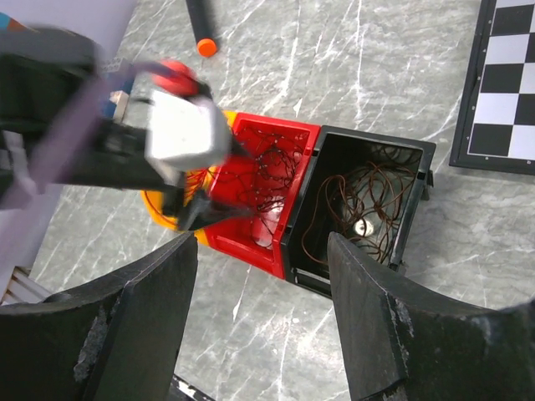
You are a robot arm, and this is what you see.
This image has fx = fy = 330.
The separation between the fingertips and the red plastic bin at pixel (264, 183) measures 32.2 cm.
The lateral move that lines the hand up with the chessboard at pixel (495, 133) is 23.4 cm right.
Along the tool axis, the chessboard at pixel (495, 133) sits beyond the tool tip by 19.0 cm.
The left/right displacement of the black plastic bin at pixel (343, 149) relative to the tool tip is 8.5 cm right.
